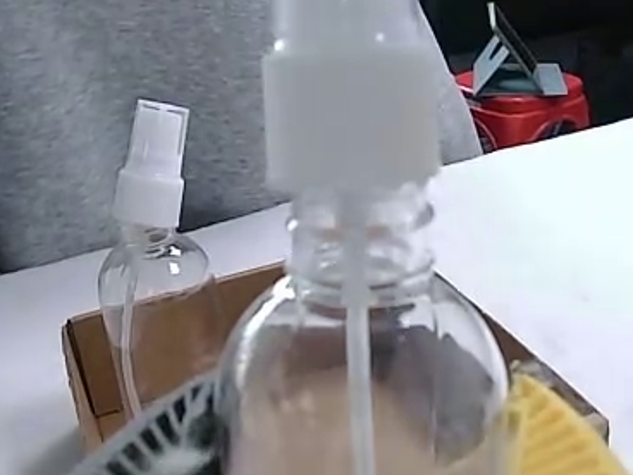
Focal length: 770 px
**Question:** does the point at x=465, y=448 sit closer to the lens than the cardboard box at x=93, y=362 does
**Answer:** yes

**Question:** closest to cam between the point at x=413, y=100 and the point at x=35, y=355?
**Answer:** point at x=413, y=100

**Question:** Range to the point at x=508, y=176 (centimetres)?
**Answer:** 61.7

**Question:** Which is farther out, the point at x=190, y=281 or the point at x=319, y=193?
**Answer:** point at x=190, y=281

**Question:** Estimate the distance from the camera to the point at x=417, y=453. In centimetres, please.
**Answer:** 10.7

